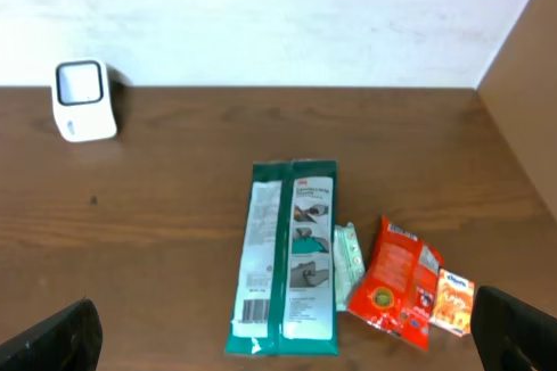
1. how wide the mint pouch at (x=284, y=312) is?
12.7 cm
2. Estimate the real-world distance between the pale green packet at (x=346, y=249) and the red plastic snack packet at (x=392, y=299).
9.2 cm
